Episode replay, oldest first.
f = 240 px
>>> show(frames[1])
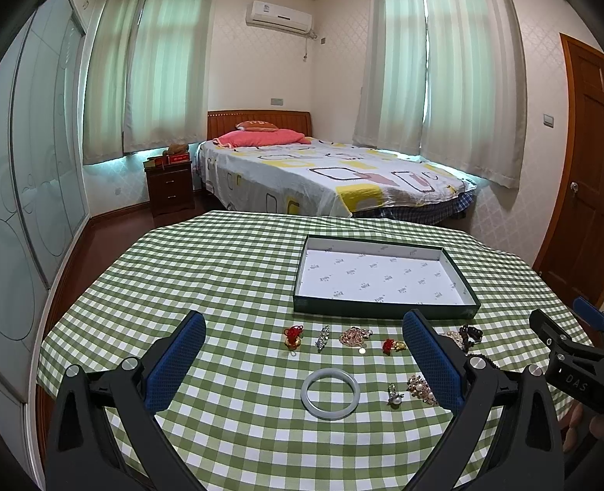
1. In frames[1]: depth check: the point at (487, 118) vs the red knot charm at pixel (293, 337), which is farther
The point at (487, 118) is further away.
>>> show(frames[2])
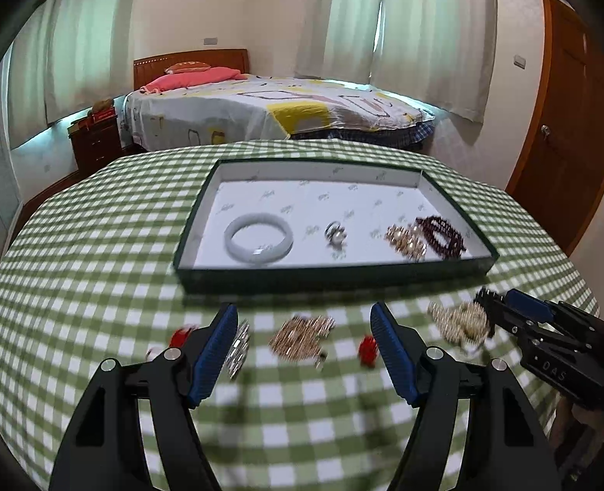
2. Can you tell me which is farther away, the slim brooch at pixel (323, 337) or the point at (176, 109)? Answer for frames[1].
The point at (176, 109) is the farther one.
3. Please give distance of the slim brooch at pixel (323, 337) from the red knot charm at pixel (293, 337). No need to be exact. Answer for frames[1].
4 cm or so.
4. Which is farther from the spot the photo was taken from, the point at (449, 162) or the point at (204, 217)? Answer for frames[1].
It's the point at (449, 162).
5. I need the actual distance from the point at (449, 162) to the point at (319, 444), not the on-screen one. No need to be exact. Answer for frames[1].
Straight line: 198 cm.
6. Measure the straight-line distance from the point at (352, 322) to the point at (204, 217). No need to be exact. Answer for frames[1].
It's about 58 cm.
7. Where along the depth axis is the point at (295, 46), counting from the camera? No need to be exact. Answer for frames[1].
228 cm or so.
